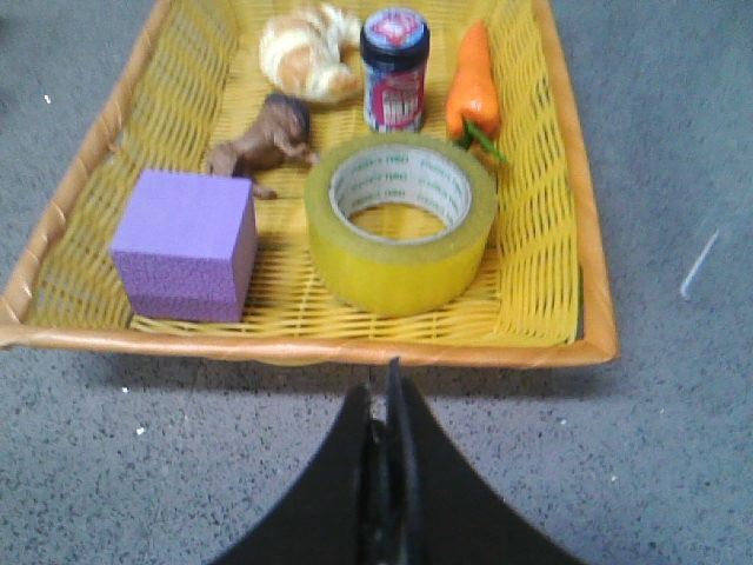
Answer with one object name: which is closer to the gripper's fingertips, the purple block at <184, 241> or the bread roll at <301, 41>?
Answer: The purple block.
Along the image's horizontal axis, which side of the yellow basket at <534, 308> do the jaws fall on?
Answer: Left.
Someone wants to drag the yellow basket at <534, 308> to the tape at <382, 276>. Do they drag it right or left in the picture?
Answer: Left.
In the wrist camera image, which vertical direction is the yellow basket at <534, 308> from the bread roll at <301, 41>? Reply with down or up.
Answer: Down.
